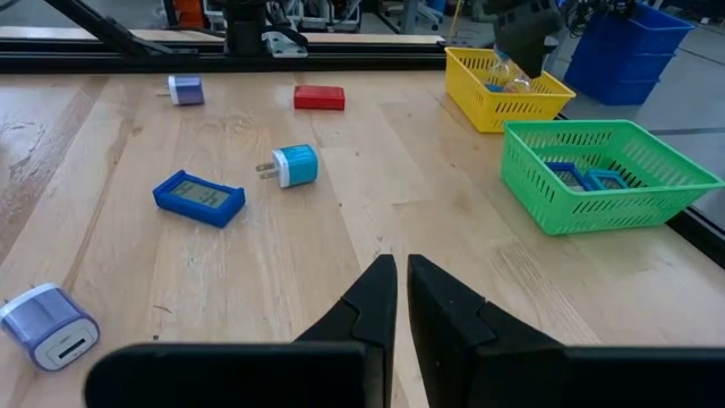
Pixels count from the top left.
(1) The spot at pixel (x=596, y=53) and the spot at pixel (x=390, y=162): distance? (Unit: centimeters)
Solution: about 303.1 centimeters
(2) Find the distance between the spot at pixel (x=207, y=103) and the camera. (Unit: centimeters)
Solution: about 43.7 centimeters
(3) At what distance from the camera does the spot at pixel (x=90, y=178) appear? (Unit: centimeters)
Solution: about 31.5 centimeters
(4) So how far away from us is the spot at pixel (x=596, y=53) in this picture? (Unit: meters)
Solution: about 2.666 meters
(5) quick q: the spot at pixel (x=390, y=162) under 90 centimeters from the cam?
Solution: yes
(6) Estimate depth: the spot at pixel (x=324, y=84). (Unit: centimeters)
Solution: about 51.3 centimeters
